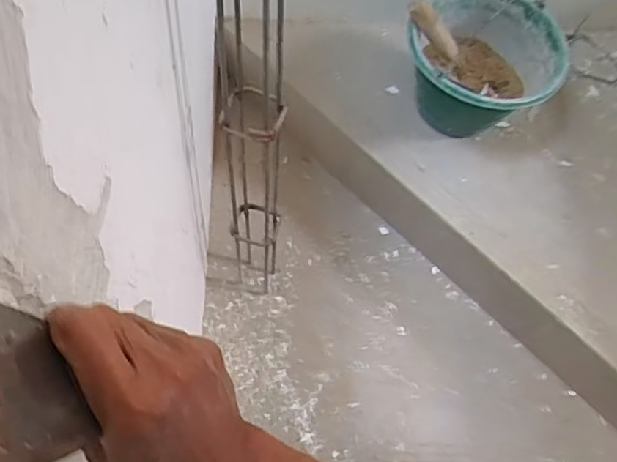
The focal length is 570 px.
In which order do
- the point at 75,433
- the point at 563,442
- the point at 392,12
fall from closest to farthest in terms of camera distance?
the point at 75,433, the point at 563,442, the point at 392,12

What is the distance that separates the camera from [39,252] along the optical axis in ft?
0.968

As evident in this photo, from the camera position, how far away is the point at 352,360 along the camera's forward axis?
1.129m

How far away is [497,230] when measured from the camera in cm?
102.7

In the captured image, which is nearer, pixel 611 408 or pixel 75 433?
pixel 75 433

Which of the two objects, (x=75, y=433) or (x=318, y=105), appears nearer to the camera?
(x=75, y=433)

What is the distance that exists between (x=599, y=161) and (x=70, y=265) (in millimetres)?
1029

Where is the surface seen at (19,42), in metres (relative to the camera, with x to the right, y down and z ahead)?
(-0.138, -0.090, 0.263)

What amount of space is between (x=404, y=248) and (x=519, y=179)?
0.849ft

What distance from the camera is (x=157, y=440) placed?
0.249 meters

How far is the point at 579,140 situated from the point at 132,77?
833 millimetres

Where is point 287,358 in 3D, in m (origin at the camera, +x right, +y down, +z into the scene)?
(-0.042, 0.249, 1.106)

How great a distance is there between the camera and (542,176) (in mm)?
1096

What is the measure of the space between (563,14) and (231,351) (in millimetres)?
954

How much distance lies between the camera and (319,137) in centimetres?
120.8

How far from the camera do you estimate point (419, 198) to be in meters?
1.073

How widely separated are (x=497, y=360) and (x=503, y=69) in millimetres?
540

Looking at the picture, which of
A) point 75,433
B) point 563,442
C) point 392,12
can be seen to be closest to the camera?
point 75,433

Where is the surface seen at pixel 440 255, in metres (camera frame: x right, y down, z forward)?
(0.257, 0.049, 1.150)

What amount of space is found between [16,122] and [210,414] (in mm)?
172

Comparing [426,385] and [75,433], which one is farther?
[426,385]

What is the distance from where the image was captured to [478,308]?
1155 millimetres

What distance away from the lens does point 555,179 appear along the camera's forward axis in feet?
3.604
